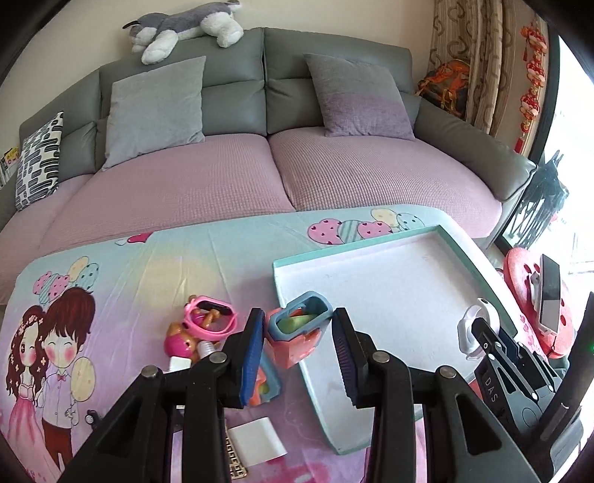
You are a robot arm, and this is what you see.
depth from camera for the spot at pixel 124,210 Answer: 41.1 cm
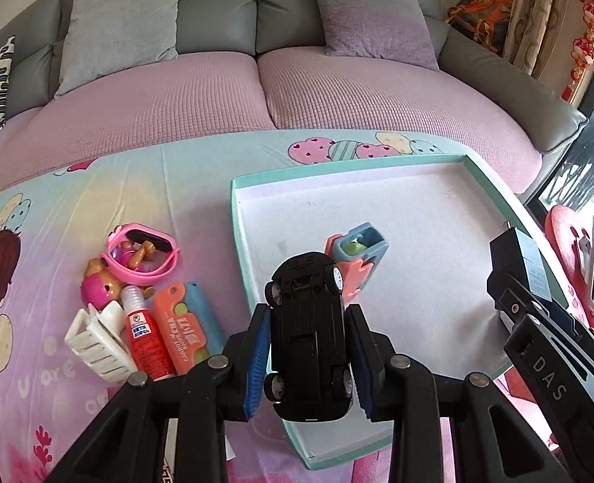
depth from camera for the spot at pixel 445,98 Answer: 51.1 cm
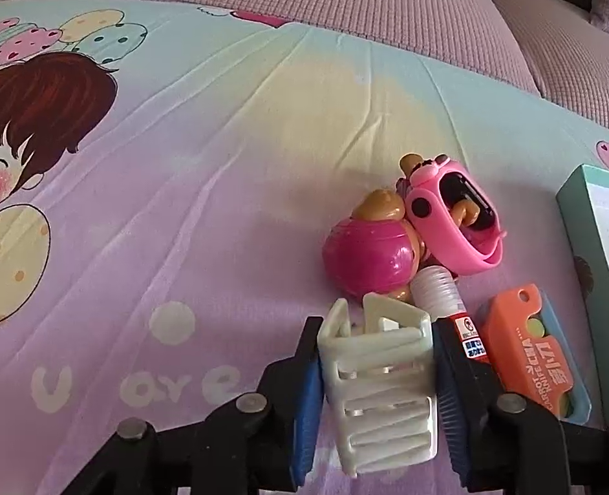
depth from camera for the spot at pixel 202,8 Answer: 29.4 cm
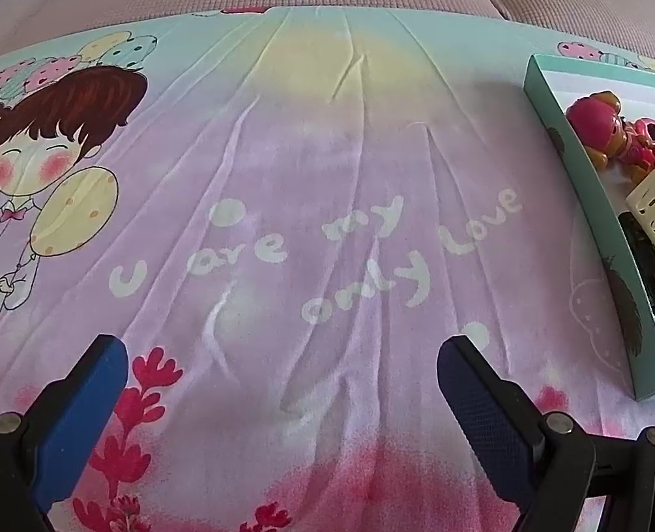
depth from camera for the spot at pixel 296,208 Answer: 20.1 cm
